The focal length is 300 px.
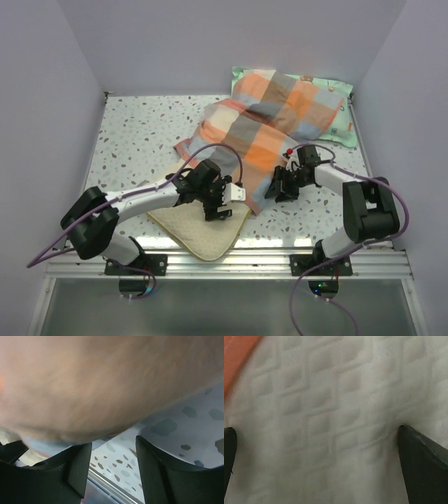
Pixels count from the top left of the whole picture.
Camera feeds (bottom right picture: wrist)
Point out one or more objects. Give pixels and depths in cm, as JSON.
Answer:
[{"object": "pillow", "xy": [391, 372], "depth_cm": 14.4}]

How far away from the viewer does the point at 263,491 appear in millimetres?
156

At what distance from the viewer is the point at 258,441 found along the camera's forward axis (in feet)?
0.501

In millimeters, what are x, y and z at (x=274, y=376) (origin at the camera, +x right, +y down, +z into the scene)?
(-30, -21, 146)

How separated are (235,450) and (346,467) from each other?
0.055 meters

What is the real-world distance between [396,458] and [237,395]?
0.086 m

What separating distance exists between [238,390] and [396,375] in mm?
79

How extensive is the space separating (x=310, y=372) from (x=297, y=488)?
5.8cm

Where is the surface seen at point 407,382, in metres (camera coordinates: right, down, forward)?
(0.035, -0.018, 0.146)

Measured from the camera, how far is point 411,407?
5.92 inches

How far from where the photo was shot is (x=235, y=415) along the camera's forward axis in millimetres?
153

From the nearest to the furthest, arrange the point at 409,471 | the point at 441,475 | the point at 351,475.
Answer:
the point at 441,475, the point at 409,471, the point at 351,475

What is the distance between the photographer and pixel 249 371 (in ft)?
0.486

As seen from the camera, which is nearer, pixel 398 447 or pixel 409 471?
pixel 409 471

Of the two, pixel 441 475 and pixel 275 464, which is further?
pixel 275 464

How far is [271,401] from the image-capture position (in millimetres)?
148

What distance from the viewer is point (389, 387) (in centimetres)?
14.6

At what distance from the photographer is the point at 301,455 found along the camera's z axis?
15.3 centimetres
